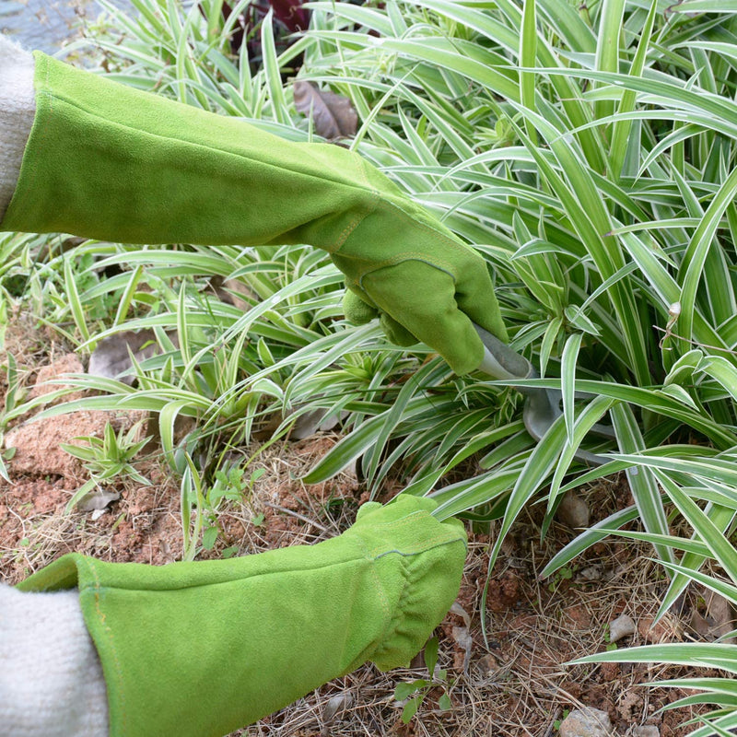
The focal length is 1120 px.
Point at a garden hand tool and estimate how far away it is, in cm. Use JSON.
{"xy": [534, 395], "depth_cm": 83.9}
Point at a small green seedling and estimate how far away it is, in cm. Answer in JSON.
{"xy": [107, 459], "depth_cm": 95.1}
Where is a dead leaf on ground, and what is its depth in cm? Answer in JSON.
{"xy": [326, 111], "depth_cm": 109.7}
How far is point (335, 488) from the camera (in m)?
0.92
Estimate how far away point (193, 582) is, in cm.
60.1
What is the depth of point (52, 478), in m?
1.01
